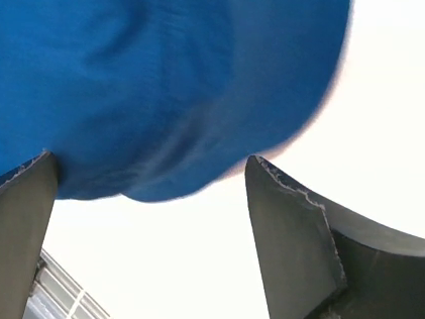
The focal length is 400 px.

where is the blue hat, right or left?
Left
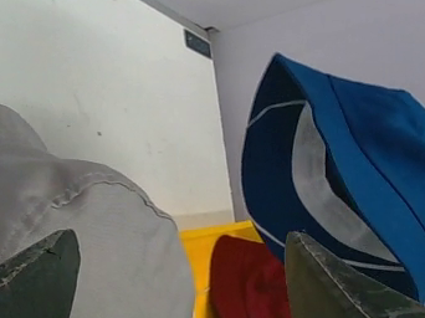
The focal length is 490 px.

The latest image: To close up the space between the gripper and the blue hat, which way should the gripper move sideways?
Right
